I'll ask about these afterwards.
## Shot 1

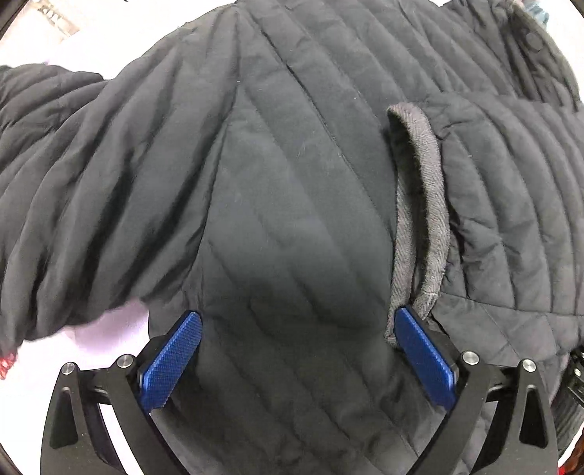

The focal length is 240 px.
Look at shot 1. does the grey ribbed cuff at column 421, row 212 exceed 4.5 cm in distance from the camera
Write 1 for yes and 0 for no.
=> 1
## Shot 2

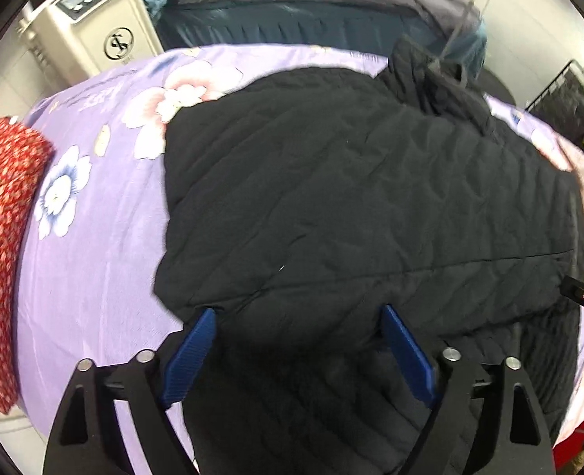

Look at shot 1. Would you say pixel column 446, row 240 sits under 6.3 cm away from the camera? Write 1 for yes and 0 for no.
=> 0
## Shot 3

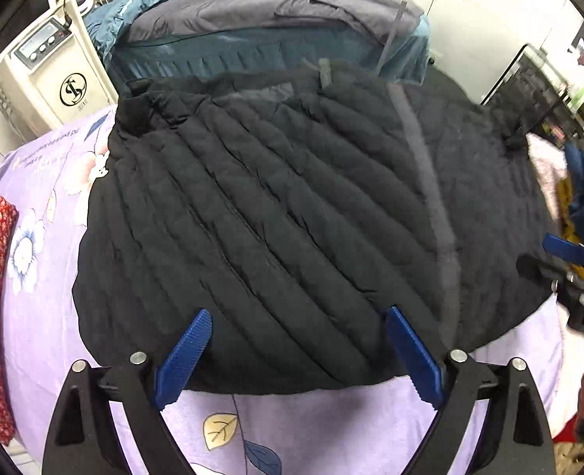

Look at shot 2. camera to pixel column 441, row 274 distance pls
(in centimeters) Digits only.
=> 11.4
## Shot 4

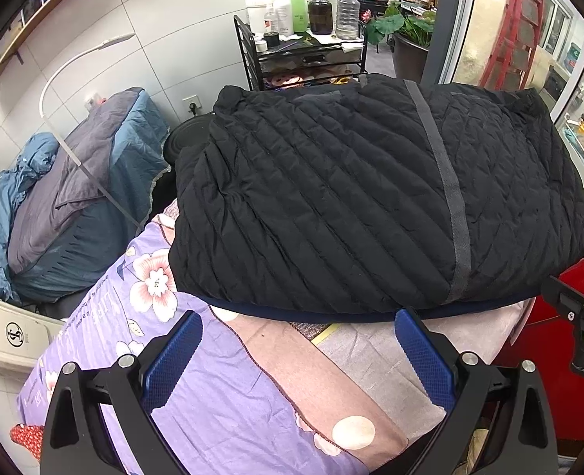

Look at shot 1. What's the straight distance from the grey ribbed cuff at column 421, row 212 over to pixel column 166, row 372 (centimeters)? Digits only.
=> 13.0
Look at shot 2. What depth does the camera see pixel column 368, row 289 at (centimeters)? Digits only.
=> 11.3
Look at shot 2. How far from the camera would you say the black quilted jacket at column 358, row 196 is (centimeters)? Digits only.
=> 12.4
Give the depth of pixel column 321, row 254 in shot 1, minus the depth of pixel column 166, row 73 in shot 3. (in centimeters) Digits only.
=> -64.6
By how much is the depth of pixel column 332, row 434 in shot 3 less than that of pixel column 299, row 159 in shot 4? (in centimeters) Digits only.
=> 9.6
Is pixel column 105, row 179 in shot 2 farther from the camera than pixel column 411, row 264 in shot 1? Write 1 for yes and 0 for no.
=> 1
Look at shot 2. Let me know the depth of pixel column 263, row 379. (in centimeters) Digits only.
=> 14.3
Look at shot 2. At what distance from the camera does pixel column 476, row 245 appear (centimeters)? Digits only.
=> 11.5
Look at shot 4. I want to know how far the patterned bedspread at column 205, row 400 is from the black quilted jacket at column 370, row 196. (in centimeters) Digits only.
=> 43.4
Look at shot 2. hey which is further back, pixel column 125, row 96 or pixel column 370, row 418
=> pixel column 125, row 96
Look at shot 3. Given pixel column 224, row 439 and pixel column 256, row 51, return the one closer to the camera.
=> pixel column 224, row 439
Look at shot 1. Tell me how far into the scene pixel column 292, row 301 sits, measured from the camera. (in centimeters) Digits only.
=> 11.0
